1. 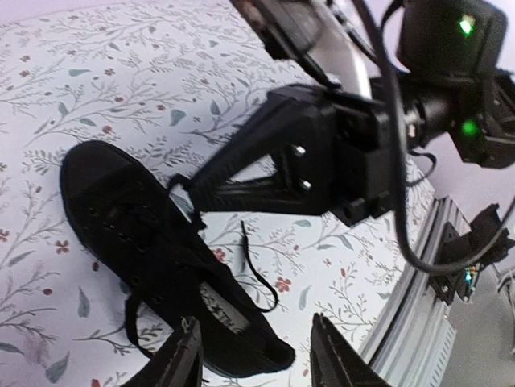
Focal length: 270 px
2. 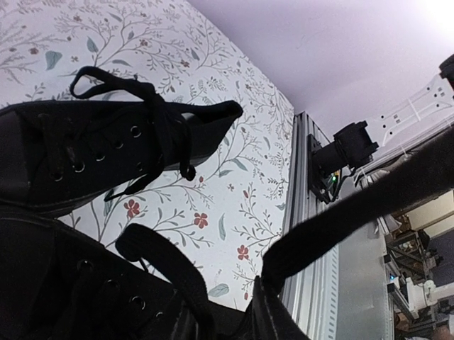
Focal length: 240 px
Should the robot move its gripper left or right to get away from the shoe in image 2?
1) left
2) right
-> 2
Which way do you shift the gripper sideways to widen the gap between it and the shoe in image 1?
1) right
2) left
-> 1
